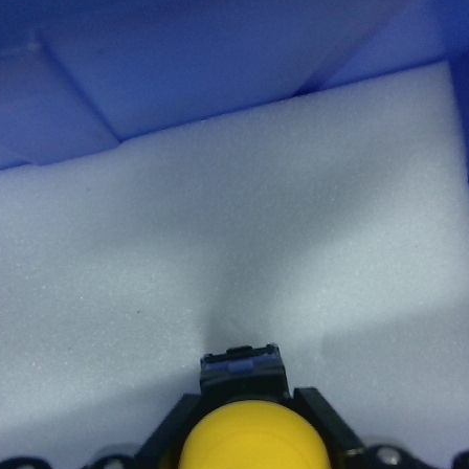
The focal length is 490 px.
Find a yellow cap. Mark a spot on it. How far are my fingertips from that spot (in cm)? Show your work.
Where the fingertips would meet: pixel (247, 415), depth ≈ 16.0 cm
Yellow cap: pixel (252, 444), depth ≈ 12.4 cm
Forward = object depth - fingertip depth = 12.4 - 16.0 = -3.6 cm
Right of the fingertips ≈ -0.1 cm
Down from the fingertips ≈ -0.5 cm
Straight-line distance = √(forward² + right² + down²) = √((-3.6)² + (-0.1)² + (-0.5)²) = 3.6 cm
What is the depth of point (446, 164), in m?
0.20
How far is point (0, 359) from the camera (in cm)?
19.3
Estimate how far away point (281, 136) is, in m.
0.20
